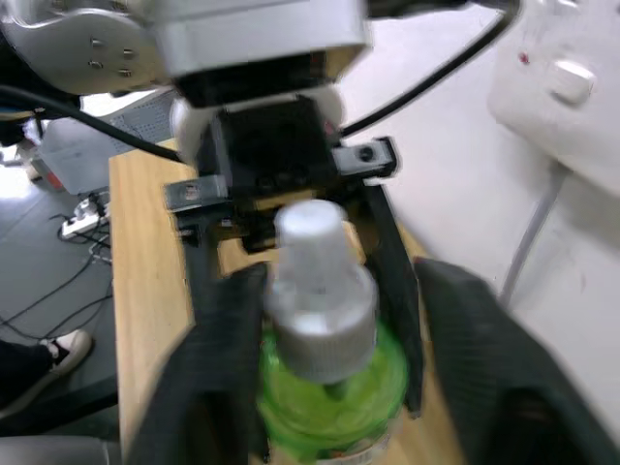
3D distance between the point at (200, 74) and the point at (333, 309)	2.3 inches
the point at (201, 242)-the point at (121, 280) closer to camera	the point at (201, 242)
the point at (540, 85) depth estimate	6.6 inches
